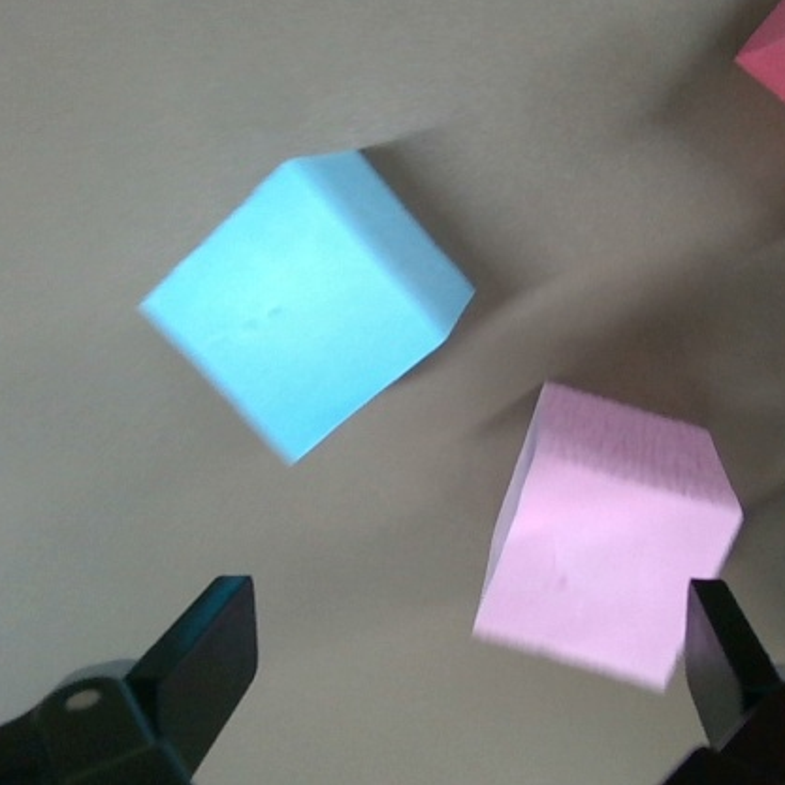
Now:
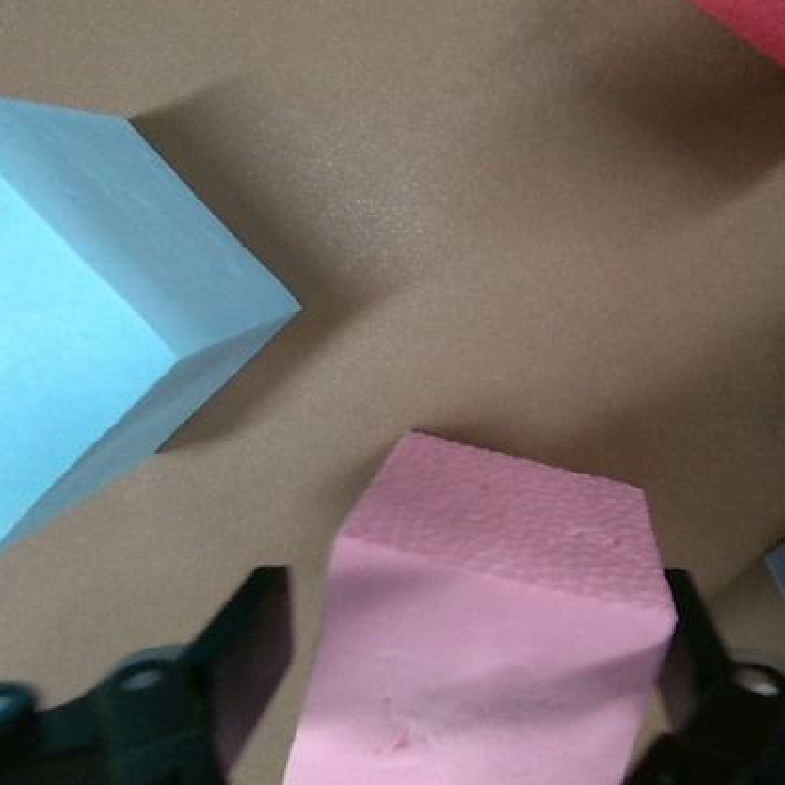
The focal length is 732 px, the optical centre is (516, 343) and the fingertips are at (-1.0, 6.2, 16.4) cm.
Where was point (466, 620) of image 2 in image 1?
[609, 512]
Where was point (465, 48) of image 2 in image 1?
[606, 116]
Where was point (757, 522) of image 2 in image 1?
out of view
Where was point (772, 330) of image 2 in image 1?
out of view
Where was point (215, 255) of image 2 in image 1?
[429, 256]
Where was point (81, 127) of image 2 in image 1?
[354, 173]
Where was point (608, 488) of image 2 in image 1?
[686, 429]
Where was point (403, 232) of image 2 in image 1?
[551, 243]
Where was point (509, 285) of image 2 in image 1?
[624, 284]
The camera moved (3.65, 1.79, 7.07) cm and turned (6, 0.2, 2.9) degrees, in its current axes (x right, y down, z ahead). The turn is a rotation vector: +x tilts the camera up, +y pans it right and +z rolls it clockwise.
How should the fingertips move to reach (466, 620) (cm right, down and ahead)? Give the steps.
Match in image 1: (609, 512)
Lens distortion: small
Without the rotation = (609, 512) rotated by (-6, -0.2, -2.9) degrees = (620, 590)
Disparity in x = 620 - 466 = 154 px
Pixels from centre = 620 - 516 = 104 px
Depth = (focal length * move right - pixels from centre * move ahead) / disparity = (732 * 3.65 - 104 * 7.07) / 154 = (2671.8 - 735.28) / 154 = 1936.52 / 154 = 12.6 cm
Right of the camera = (x - centre x) * depth / focal length = (466 - 516) * 12.6 / 732 = -0.9 cm
Down from the camera = (y - centre y) * depth / focal length = (620 - 343) * 12.6 / 732 = 4.8 cm
Offset = (right, down, depth) - fingertips = (-0.9, 4.8, 12.6) - (-1.0, 6.2, 16.4) = (0.1, -1.4, -3.8) cm
Is that point where the fingertips would close? maybe
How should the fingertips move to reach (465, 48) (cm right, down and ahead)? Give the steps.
Match in image 1: (606, 116)
Lens distortion: small
Without the rotation = (606, 116) rotated by (-6, -0.2, -2.9) degrees = (592, 194)
Disparity in y = 194 - 48 = 146 px
Pixels from centre = 194 - 343 = -149 px
Depth = (focal length * move down - pixels from centre * move ahead) / disparity = (732 * 1.79 - (-149) * 7.07) / 146 = (1310.28 - (-1053.43)) / 146 = 2363.71 / 146 = 16.2 cm
Right of the camera = (x - centre x) * depth / focal length = (465 - 516) * 16.2 / 732 = -1.1 cm
Down from the camera = (y - centre y) * depth / focal length = (48 - 343) * 16.2 / 732 = -6.5 cm
Offset = (right, down, depth) - fingertips = (-1.1, -6.5, 16.2) - (-1.0, 6.2, 16.4) = (-0.1, -12.7, -0.2) cm
Is that point where the fingertips would close? no
